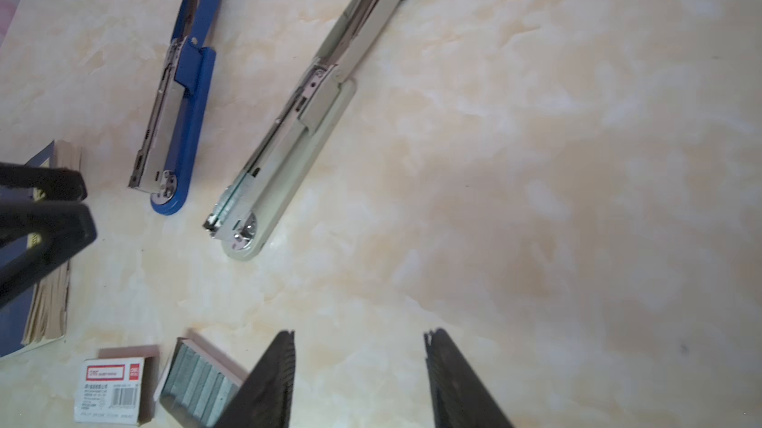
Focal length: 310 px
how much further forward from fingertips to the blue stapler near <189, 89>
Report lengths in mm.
approximately 223mm

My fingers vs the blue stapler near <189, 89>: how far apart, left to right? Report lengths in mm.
left 152mm

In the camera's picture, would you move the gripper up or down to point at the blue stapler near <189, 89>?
up

